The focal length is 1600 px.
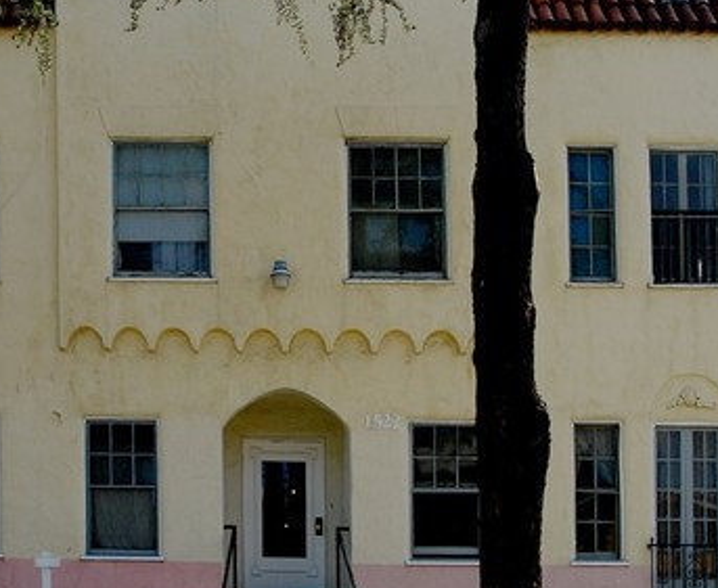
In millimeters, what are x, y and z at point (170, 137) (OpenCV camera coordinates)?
(-2228, -1857, 18929)

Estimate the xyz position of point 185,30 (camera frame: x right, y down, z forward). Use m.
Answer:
(-2.06, -3.13, 19.03)

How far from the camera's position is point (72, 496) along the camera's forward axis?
18.6m

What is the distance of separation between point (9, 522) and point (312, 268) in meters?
4.62

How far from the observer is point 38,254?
18.8 metres

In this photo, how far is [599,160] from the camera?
64.5 ft

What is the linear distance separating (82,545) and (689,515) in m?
7.22

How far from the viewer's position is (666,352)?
63.4 feet

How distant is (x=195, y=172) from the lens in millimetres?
19059

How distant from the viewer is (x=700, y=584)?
62.6 feet

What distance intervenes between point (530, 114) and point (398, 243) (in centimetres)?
223

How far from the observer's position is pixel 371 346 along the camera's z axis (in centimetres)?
1884

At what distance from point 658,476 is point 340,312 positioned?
14.1 ft

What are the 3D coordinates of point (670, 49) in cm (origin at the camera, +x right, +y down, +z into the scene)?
(376, -296, 1968)

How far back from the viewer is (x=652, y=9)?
19.7 metres

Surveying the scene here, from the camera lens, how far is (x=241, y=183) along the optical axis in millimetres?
18865

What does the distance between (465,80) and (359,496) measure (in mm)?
5092

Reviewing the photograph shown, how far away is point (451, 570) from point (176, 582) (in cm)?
320
